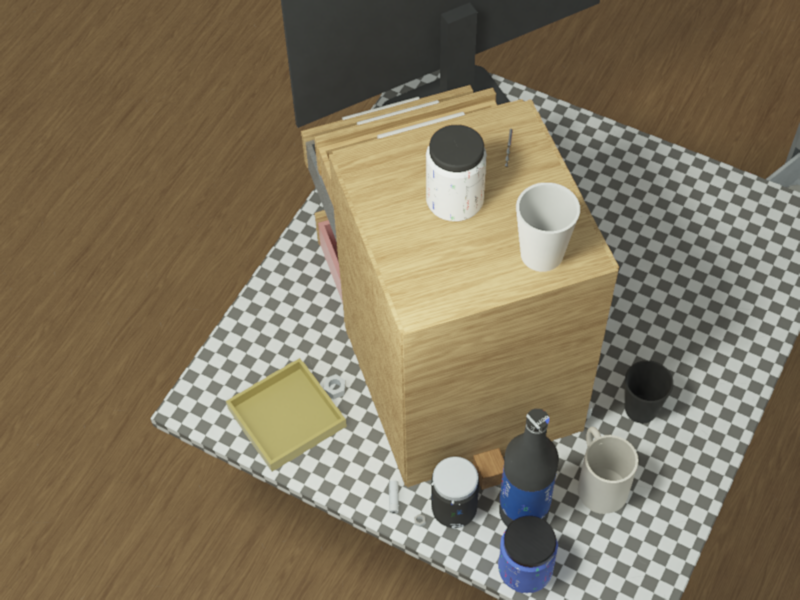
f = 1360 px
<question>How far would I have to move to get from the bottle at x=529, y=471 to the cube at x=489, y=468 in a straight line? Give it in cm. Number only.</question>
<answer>19</answer>
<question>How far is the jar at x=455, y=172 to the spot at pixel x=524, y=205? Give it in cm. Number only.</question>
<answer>10</answer>
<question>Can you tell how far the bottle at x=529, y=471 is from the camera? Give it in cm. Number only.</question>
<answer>188</answer>
